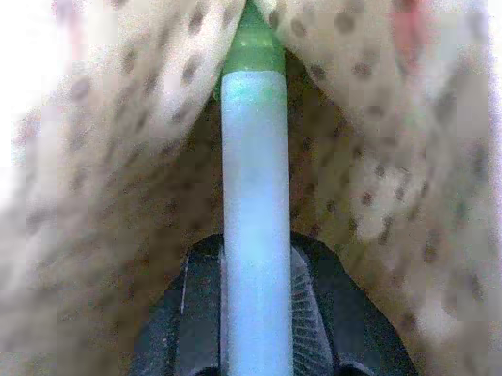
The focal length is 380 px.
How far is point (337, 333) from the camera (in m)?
0.06
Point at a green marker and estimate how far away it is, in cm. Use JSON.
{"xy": [255, 241], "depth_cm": 7.8}
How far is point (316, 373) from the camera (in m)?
0.07
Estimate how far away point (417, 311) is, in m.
0.07
